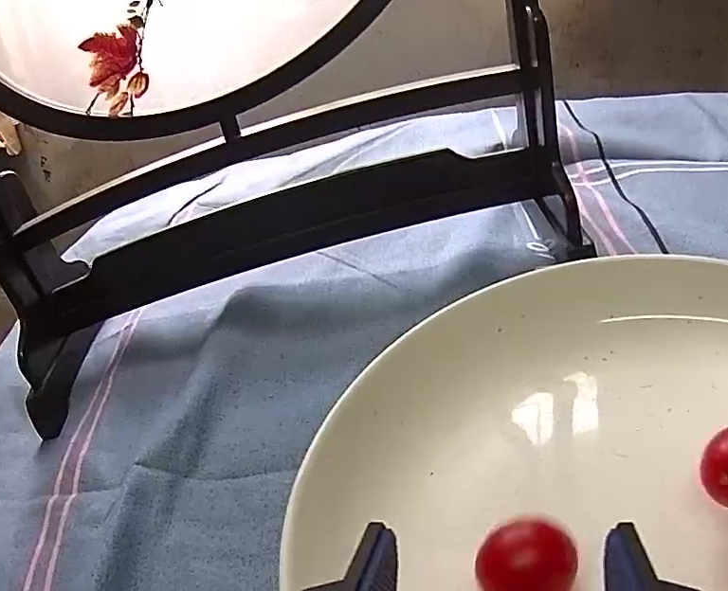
Q1. What's the depth to the point at (580, 151)? Give it in centimeters.
A1. 42.6 cm.

Q2. Which of these is closer to the viewer: the point at (383, 0) or the point at (632, 278)?
A2. The point at (632, 278).

Q3. Checking: how far is the point at (472, 283) from my camera right now? Give it in centimeters.
A3. 32.7 cm.

Q4. Estimate how far the point at (472, 283) lies from the point at (631, 186) in the physical scene. Give it in centimeters.
A4. 15.2 cm.

